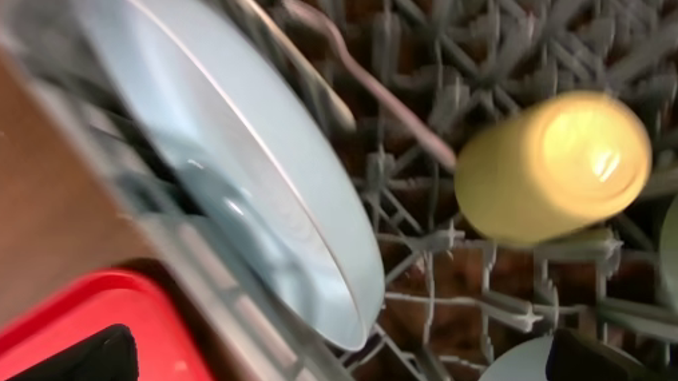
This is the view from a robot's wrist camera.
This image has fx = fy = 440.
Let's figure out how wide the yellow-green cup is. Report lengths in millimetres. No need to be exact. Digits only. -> 59
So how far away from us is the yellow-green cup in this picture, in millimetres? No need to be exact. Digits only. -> 187
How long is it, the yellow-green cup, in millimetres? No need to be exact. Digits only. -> 104
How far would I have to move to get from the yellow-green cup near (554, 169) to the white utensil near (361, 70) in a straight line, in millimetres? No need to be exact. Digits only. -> 145
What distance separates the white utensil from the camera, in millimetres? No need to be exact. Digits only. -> 286
